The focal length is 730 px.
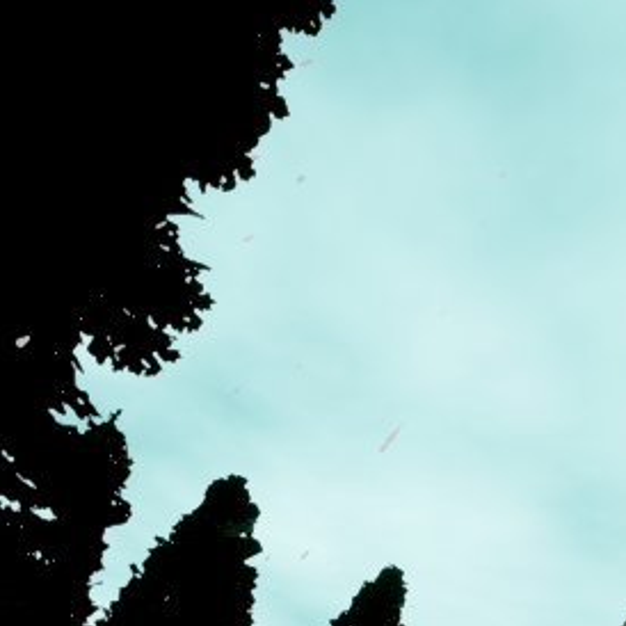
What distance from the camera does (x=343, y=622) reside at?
27976 millimetres

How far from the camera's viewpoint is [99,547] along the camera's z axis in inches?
1295

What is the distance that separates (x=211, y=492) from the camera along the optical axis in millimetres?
31276

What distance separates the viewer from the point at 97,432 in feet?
112
